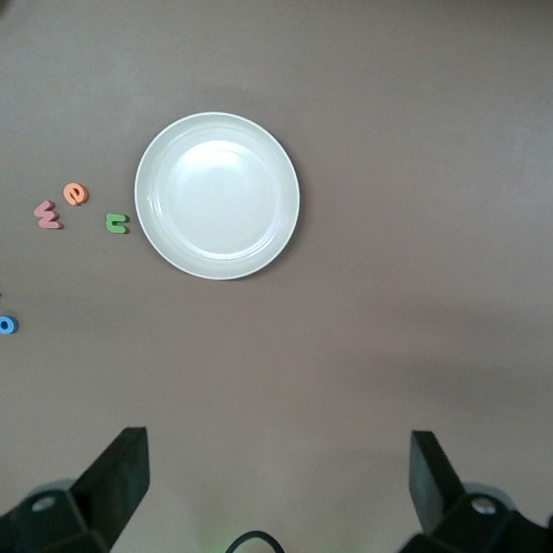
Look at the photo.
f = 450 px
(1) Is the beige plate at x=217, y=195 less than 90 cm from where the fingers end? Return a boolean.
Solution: True
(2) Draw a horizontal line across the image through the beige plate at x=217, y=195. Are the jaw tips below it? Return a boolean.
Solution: True
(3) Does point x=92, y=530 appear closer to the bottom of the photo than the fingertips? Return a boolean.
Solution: True
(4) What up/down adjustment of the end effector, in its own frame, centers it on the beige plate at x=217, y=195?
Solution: Up by 11.7 cm
